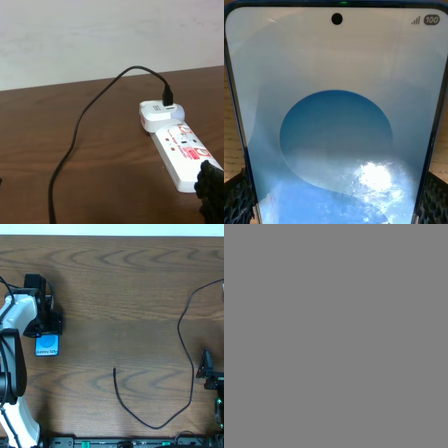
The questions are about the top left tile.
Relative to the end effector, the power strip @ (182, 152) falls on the right.
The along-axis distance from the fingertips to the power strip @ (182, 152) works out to 172 millimeters.
